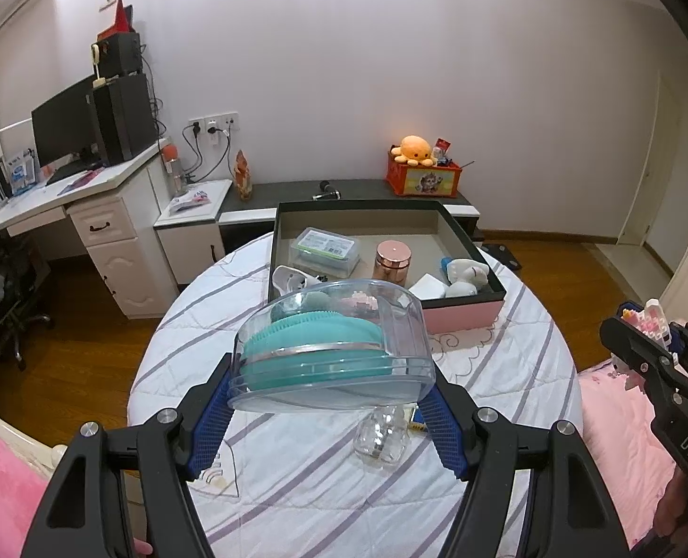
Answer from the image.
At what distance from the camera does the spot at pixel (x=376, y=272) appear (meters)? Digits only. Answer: 0.379
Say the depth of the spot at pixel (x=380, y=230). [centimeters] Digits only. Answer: 49.2
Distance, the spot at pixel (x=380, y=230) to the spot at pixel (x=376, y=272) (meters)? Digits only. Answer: 0.137
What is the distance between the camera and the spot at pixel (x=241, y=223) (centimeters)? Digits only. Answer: 111.6
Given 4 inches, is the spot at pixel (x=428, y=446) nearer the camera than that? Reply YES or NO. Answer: NO
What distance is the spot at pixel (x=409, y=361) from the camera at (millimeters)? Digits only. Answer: 79
